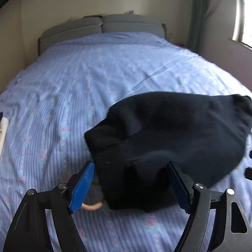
The spot at (93, 191) or the spot at (79, 193): which one is farther away from the camera?
1. the spot at (79, 193) 2. the spot at (93, 191)
2.
Hey, which is nearer the camera, the spot at (114, 63) or the spot at (201, 133)?
1. the spot at (201, 133) 2. the spot at (114, 63)
1.
Which one's further back, the spot at (157, 102) or the spot at (162, 46)?
1. the spot at (157, 102) 2. the spot at (162, 46)
2.
How far is it from the pants @ (170, 139) over to the spot at (201, 133)?
1. 119 mm 2. 54 mm
2.
How far away does the pants @ (170, 139) sit from the point where this was shot?
1. 139 mm 2. 210 mm
1.
Depth estimate for the spot at (92, 132), please.
1. 124 mm 2. 64 mm 3. 466 mm 4. 241 mm
1.
I'm wondering how far the spot at (114, 63) is from the spot at (157, 102).
1. 1256 mm 2. 373 mm 3. 684 mm 4. 2304 mm
2.
